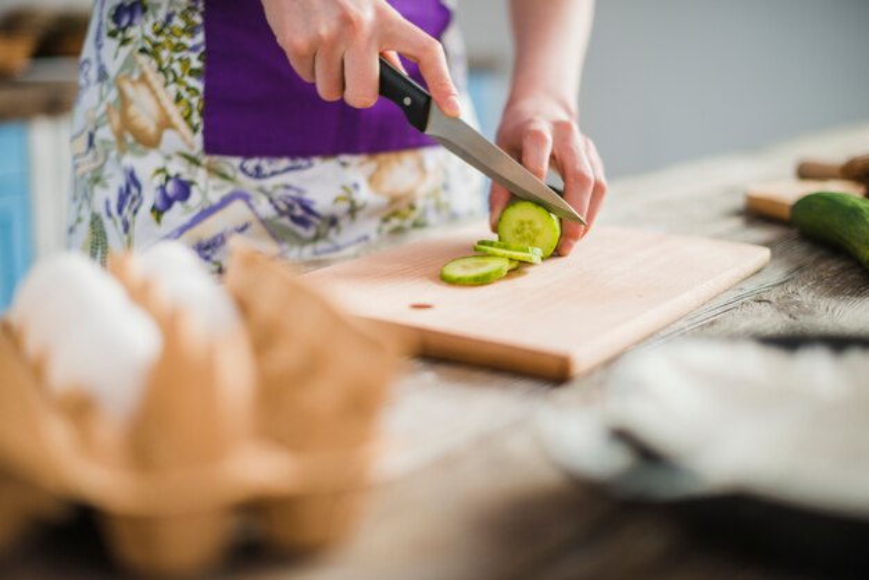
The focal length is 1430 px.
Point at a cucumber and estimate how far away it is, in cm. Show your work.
Location: (475, 269)
Edge pixels: (440, 274), (508, 265)
Size in pixels = √((508 - 440)² + (274 - 265)²) = 69 px
Actual size ≈ 4.7 cm
Distance = focal length × actual size / size in pixels = 1430 × 4.7 / 69 = 97.4 cm
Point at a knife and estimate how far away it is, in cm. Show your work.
Location: (468, 143)
Edge pixels: (381, 77), (585, 224)
Size in pixels = √((585 - 381)² + (224 - 77)²) = 251 px
Actual size ≈ 18.2 cm
Distance = focal length × actual size / size in pixels = 1430 × 18.2 / 251 = 103.7 cm
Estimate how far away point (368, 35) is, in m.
0.980
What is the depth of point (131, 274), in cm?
70.1
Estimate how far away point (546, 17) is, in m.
1.231
